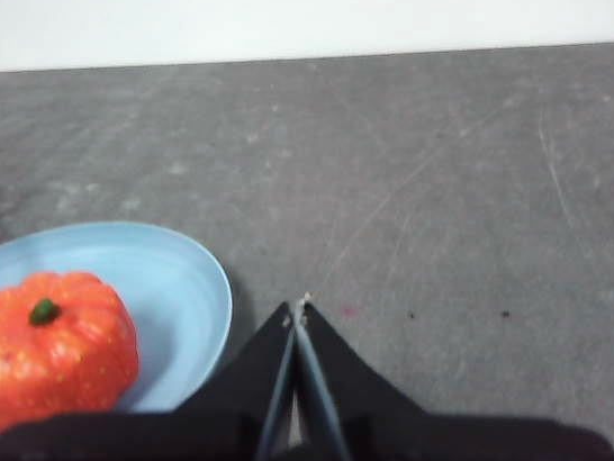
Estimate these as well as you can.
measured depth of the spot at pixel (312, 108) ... 569 mm.
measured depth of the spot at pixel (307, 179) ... 437 mm.
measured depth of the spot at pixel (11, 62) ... 760 mm.
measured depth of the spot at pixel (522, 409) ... 247 mm.
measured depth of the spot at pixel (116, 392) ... 238 mm.
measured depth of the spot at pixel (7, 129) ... 562 mm.
